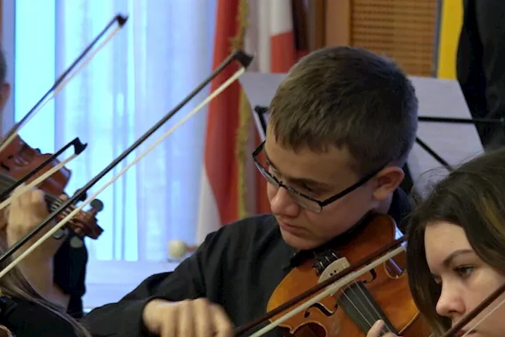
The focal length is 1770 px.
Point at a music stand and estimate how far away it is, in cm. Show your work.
Position in the image: (432, 131)
Edge pixels: (244, 88), (480, 141)
Size in pixels = √((480 - 244)² + (141 - 88)²) = 242 px
Real size ≈ 34.0 cm
Depth = focal length × real size / size in pixels = 1770 × 34.0 / 242 = 248.7 cm
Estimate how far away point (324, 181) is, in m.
2.128
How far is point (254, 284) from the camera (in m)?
2.229
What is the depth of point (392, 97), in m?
2.195
